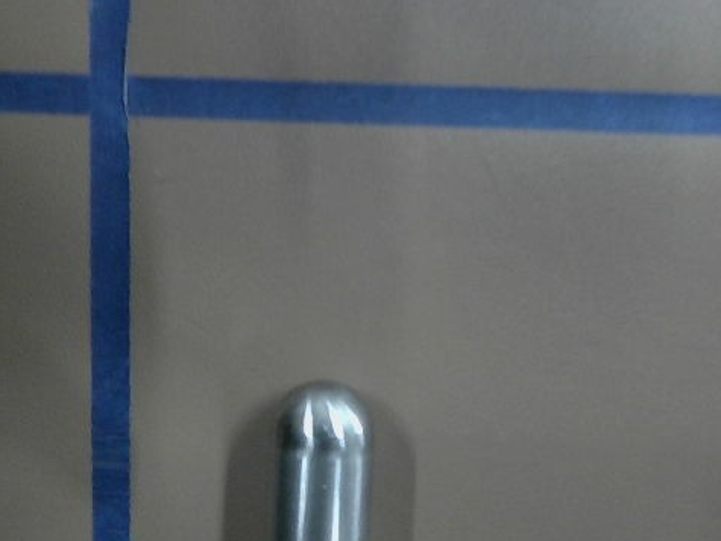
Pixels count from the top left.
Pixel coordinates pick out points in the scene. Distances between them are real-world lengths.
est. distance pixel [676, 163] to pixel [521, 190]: 4 centimeters
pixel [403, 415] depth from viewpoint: 18 centimeters
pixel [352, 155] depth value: 17 centimeters
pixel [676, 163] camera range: 17 centimeters
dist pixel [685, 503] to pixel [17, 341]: 18 centimeters
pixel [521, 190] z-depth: 17 centimeters
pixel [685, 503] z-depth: 19 centimeters
